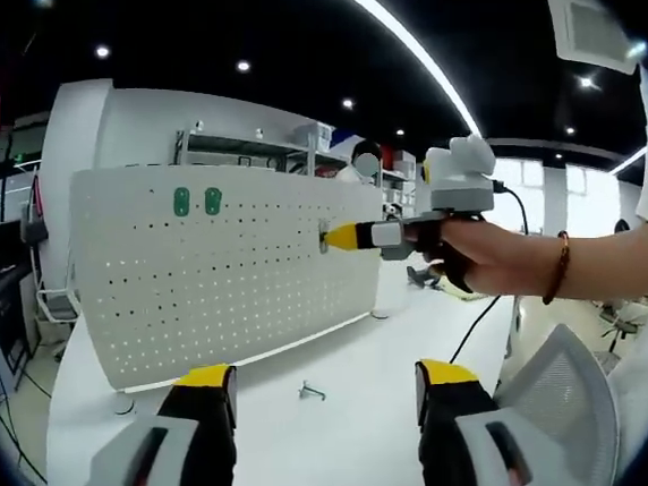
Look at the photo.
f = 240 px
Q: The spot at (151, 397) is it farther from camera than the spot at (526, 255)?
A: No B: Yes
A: B
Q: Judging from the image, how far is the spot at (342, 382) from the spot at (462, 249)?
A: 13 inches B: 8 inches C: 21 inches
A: A
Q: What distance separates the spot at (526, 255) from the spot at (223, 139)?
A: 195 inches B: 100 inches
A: B
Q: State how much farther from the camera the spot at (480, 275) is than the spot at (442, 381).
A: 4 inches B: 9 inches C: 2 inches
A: A
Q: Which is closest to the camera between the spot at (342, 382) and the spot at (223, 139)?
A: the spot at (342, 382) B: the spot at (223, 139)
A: A
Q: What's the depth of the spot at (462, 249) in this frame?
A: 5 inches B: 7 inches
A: B
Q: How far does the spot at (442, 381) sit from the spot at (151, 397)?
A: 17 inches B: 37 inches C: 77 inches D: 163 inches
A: A
